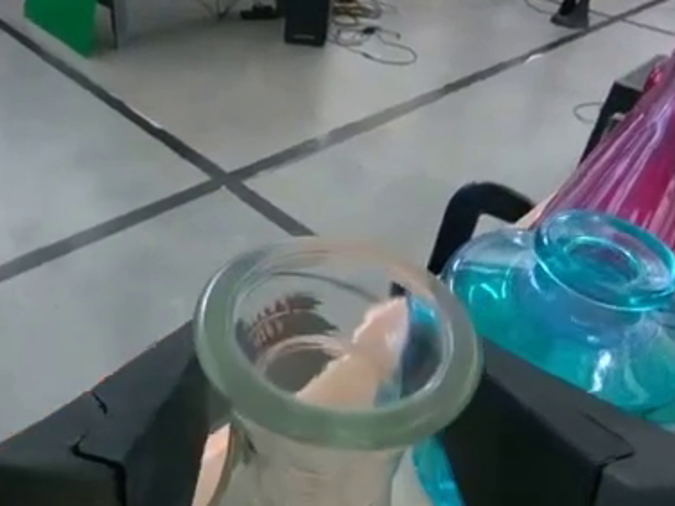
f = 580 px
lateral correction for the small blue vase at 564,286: Right.
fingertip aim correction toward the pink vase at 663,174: 12 centimetres right / 1 centimetre up.
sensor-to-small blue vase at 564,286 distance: 14 centimetres.
